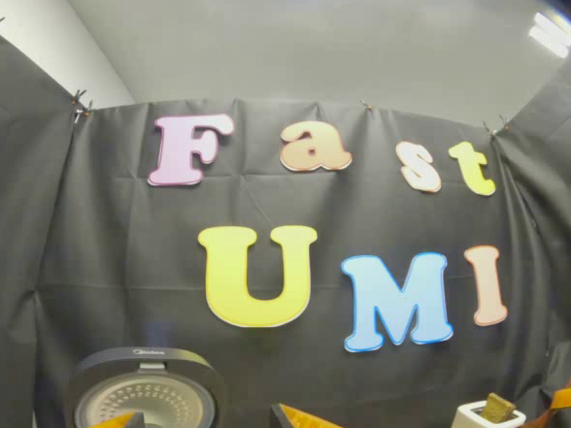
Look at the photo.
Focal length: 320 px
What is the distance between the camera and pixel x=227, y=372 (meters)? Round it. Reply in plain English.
0.70 meters, roughly.
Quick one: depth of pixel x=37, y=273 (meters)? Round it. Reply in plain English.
Depth: 0.69 meters.
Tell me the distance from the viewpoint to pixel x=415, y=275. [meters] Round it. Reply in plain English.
The camera is 0.88 meters from pixel x=415, y=275.
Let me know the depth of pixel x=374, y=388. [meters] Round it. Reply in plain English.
It's 0.72 meters away.
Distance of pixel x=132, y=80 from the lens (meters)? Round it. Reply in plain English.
That's 2.37 meters.
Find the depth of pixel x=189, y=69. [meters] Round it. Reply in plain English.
I'd estimate 2.33 meters.
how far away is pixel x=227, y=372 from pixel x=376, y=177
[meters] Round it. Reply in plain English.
I get 0.83 meters.
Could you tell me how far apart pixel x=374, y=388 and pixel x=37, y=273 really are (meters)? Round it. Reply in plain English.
They're about 1.08 meters apart.
